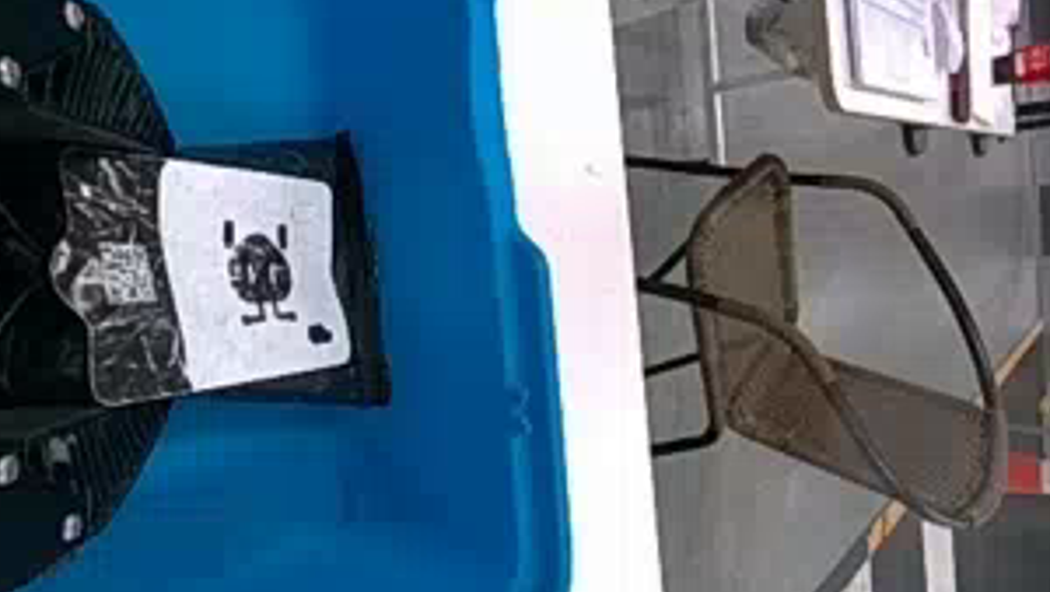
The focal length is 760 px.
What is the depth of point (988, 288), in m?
5.37
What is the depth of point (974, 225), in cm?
516.2
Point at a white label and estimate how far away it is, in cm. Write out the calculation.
Location: (243, 218)
Endpoints: (240, 171), (266, 376)
Size in pixels = √((266 − 240)² + (376 − 171)²) = 207 px
Actual size ≈ 5.7 cm
Distance = focal length × actual size / size in pixels = 760 × 5.7 / 207 = 20.9 cm
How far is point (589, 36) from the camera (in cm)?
39.6
